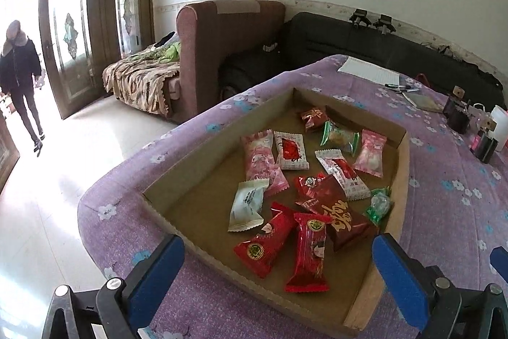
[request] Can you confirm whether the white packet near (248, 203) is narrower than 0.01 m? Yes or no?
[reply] no
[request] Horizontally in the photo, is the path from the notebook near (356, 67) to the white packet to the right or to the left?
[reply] left
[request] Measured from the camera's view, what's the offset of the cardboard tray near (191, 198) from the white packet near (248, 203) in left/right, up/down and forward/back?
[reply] left 0.061 m; up 0.001 m; forward 0.018 m
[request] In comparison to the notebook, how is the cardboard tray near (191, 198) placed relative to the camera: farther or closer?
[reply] closer
